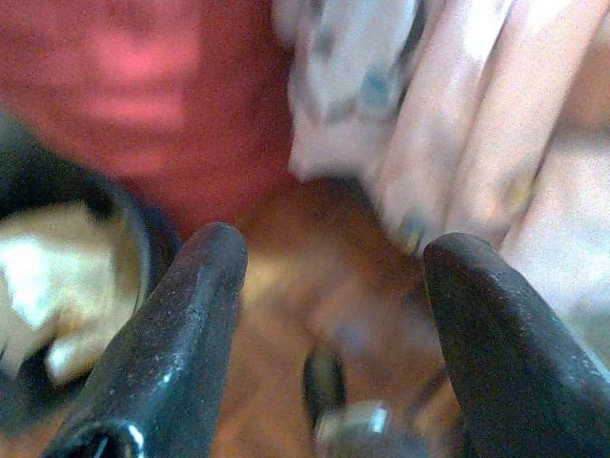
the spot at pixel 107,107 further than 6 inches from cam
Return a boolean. True
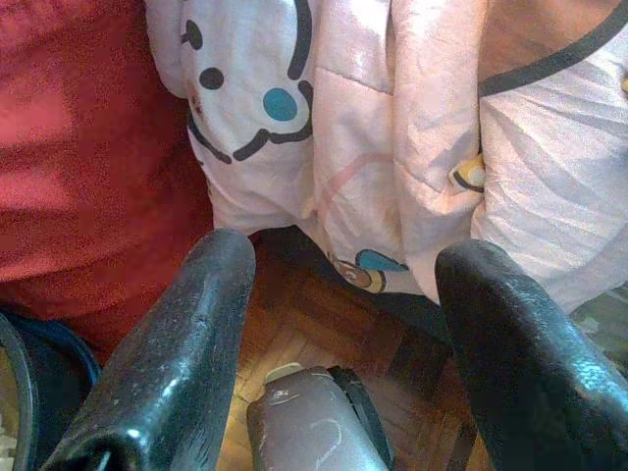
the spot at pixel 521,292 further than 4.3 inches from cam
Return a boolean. False
